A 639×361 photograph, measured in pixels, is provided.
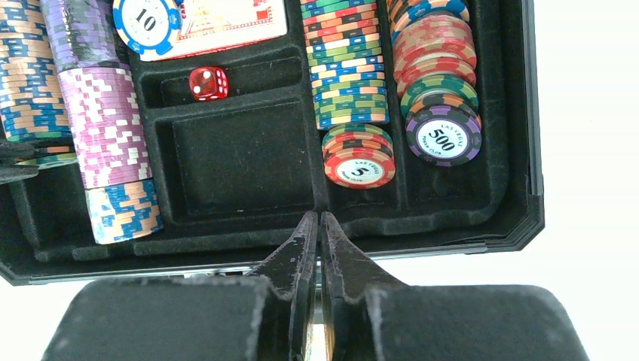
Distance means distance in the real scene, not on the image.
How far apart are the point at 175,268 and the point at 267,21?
0.148 m

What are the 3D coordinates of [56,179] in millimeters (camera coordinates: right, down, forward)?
(-180, -1, 217)

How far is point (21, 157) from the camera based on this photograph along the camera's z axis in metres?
0.179

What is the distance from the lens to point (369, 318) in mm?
34

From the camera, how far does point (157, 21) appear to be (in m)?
0.180

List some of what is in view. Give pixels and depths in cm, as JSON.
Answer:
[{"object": "larger pocket", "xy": [242, 159], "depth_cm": 21.0}, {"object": "red die", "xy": [208, 83], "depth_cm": 18.9}]

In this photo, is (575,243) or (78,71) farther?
(575,243)

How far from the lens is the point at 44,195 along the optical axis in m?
0.215

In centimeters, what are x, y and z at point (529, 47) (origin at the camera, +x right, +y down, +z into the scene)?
(9.0, -5.8, 14.0)

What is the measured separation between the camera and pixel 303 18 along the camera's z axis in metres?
0.162

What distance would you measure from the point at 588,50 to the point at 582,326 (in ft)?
0.557

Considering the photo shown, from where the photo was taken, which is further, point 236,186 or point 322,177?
point 236,186

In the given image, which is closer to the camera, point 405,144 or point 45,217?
point 405,144

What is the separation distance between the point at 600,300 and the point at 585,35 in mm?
161

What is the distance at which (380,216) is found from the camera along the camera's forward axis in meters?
0.175

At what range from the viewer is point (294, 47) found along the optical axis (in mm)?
179

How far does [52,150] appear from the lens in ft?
0.634

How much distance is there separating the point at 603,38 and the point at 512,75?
0.079 meters
